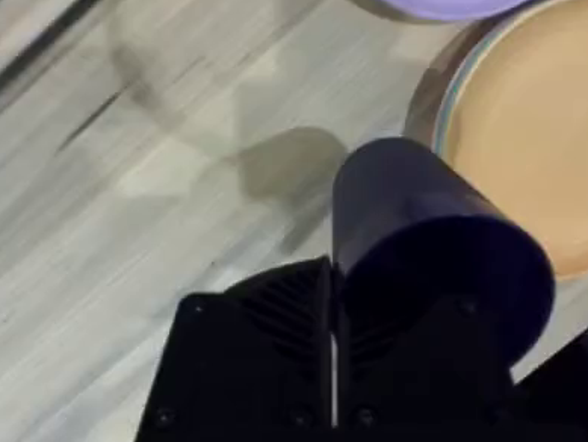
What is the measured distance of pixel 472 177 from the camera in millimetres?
337

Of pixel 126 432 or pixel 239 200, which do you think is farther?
pixel 126 432

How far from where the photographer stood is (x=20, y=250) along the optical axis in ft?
1.107

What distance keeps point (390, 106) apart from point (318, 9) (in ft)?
0.237

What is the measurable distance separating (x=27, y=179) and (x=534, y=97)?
0.304 metres

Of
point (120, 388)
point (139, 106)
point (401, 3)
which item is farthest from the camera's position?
point (120, 388)

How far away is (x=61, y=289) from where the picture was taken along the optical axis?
1.144ft

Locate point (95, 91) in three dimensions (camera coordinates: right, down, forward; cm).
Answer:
(-10.9, -7.2, 31.4)

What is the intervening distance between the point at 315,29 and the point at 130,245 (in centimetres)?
17.1

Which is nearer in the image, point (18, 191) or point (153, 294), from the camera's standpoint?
point (18, 191)

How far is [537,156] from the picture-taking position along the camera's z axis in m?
0.348

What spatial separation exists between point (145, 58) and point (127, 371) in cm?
20.1

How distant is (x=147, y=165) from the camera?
0.332 m

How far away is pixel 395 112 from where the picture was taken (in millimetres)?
342

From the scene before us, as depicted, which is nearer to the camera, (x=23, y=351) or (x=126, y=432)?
(x=23, y=351)

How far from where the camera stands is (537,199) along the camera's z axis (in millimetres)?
357

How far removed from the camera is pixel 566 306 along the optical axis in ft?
1.351

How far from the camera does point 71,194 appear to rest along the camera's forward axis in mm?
331

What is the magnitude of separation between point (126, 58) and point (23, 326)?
17.7cm

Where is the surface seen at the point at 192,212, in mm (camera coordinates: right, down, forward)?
(-62, -5, 345)

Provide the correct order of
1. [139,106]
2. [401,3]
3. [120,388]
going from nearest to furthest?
[401,3] < [139,106] < [120,388]

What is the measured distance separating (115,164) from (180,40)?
0.081 meters

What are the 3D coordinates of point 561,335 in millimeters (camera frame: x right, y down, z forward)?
(209, 89, 420)
